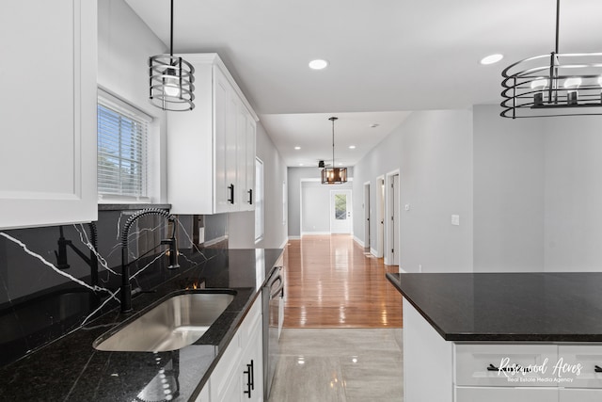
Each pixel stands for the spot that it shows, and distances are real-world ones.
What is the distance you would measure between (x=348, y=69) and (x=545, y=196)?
9.02 ft

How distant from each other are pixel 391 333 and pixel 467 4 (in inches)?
116

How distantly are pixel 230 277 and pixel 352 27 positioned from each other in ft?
5.94

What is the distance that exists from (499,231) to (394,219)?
3389 millimetres

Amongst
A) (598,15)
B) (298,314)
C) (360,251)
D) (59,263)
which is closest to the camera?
(59,263)

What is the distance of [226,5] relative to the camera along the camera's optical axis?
173 centimetres

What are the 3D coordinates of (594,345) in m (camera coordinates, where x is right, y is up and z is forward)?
(1.10, -0.54, 1.14)

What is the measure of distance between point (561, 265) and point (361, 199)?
23.3ft

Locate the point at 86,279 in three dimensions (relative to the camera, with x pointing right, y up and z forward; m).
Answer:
(-0.91, -0.33, 1.29)

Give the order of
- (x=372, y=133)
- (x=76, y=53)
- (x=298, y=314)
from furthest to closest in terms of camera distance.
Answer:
1. (x=372, y=133)
2. (x=298, y=314)
3. (x=76, y=53)

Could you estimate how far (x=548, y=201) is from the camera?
11.1ft

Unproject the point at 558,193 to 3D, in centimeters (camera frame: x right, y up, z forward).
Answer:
(276, 8, 326)

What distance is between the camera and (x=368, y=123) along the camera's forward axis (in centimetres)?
571

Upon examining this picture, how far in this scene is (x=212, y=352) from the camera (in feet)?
3.32

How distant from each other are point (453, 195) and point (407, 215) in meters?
1.79

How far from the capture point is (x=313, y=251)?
28.5 ft

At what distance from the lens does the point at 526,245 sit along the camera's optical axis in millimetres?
3469

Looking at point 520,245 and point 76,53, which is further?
point 520,245

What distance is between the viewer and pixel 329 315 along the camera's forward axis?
12.5ft

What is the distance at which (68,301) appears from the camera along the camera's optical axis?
3.86 feet

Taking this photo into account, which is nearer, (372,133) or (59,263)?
(59,263)

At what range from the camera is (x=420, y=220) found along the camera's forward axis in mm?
4902
